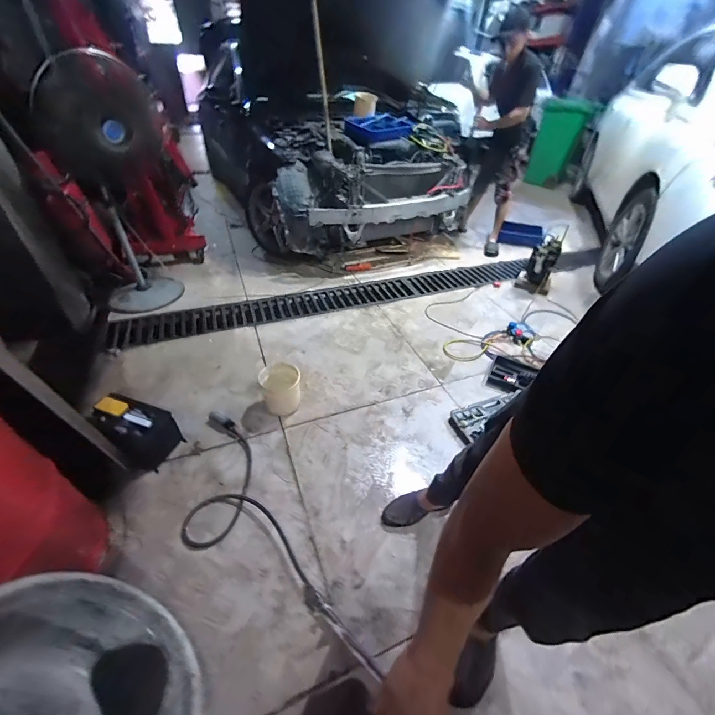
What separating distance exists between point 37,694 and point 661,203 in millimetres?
3188

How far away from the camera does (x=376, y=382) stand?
1655mm

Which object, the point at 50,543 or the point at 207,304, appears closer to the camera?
the point at 50,543

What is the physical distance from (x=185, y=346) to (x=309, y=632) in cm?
137.7

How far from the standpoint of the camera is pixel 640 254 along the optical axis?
2047 mm

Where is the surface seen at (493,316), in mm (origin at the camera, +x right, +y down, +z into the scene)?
(915, -276, 2165)

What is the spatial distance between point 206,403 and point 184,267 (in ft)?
4.448

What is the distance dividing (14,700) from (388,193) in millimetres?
2557

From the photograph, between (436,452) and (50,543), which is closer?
(50,543)

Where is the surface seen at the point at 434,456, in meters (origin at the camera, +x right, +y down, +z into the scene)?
(0.316, 0.407, 1.322)

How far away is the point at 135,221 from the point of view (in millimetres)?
2117

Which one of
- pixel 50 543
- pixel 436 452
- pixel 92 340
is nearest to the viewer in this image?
pixel 50 543

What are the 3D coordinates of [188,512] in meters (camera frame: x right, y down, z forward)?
(-0.568, 0.523, 1.088)

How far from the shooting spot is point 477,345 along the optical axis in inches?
74.43

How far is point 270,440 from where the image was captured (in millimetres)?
1357

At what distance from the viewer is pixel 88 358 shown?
1.951 m

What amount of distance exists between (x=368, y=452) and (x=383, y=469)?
9.5 cm

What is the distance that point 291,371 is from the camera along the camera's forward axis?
58.81 inches

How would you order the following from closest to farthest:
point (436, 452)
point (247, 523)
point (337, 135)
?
point (247, 523), point (436, 452), point (337, 135)

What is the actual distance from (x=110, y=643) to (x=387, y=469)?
938 mm

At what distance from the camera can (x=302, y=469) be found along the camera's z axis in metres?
1.268

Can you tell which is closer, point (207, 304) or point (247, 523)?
point (247, 523)

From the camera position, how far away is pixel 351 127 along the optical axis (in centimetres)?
230.9
